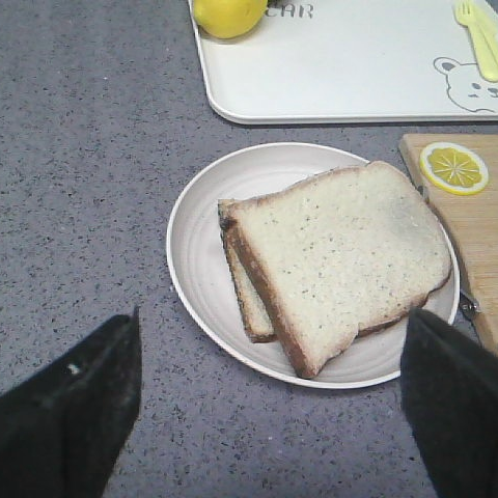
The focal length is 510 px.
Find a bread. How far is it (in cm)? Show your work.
Pixel: (343, 249)
Edge pixels: (302, 182), (384, 327)
Size in pixels = sqrt((384 - 302)^2 + (327 - 182)^2) = 167 px
Physical size: about 10.7 cm
Depth = focal length * physical size / size in pixels = 510 * 10.7 / 167 = 32.7 cm
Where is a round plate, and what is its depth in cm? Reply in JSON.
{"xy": [255, 170], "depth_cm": 39.6}
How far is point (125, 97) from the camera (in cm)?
44.5
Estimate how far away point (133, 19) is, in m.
0.52
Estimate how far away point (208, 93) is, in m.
0.45
